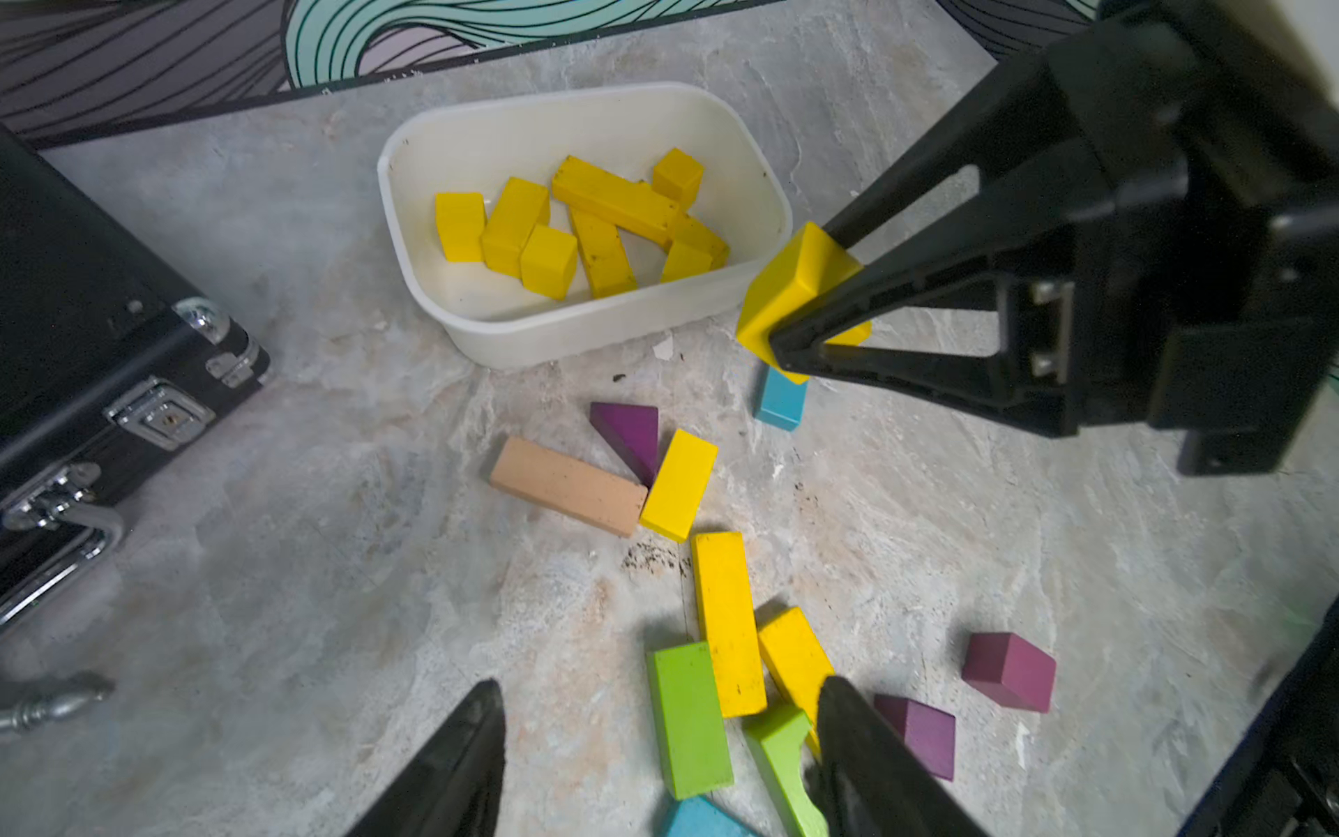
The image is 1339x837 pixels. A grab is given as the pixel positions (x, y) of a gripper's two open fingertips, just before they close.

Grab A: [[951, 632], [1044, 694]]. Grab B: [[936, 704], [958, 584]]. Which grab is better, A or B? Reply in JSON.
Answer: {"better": "A", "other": "misses"}

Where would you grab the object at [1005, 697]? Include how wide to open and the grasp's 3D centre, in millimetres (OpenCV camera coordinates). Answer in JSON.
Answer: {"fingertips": [[970, 711], [1015, 628]], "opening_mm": 61, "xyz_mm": [203, 137, 286]}

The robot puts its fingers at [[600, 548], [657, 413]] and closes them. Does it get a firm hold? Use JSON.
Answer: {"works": true}

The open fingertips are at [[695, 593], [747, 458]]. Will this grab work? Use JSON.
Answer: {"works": false, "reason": "misses"}

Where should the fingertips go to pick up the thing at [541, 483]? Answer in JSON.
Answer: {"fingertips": [[581, 541], [631, 402]]}

